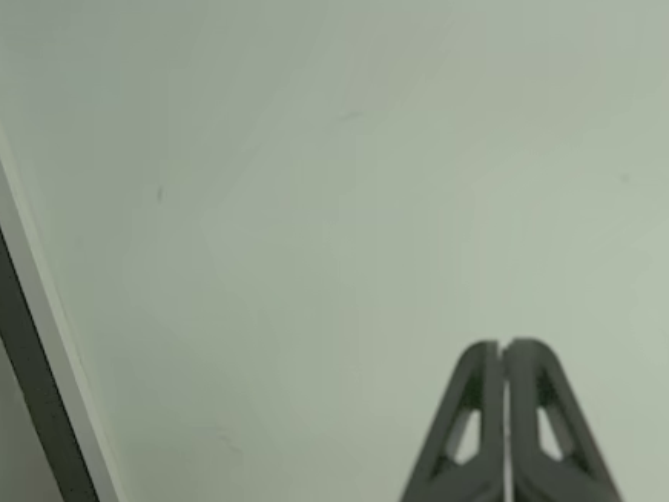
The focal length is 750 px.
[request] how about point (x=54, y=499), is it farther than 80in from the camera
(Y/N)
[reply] N.
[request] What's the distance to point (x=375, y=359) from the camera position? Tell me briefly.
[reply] Point (x=375, y=359) appears at a camera distance of 75.0cm.
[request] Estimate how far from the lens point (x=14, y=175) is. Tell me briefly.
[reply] The camera is separated from point (x=14, y=175) by 74.2cm.
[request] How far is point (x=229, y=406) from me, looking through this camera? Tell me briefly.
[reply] Point (x=229, y=406) is at a depth of 81.5cm.
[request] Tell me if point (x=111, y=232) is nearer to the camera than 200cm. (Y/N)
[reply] Y.
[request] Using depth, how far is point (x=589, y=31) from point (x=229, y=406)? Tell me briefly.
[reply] The distance separating point (x=589, y=31) and point (x=229, y=406) is roughly 51.6cm.
